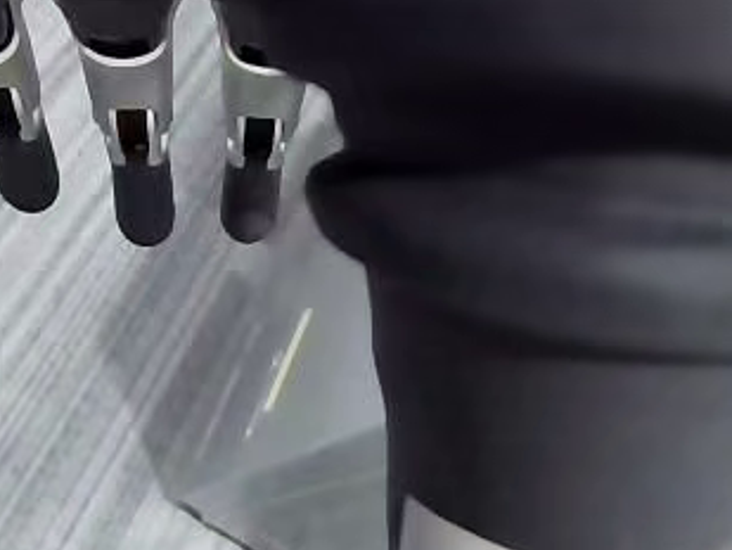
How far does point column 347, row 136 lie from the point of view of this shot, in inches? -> about 2.6in
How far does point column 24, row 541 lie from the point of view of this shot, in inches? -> about 20.3in
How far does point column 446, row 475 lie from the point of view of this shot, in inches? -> about 3.1in
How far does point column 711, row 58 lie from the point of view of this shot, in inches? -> about 1.9in
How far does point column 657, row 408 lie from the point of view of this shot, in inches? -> about 2.9in
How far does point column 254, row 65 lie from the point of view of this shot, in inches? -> about 5.3in
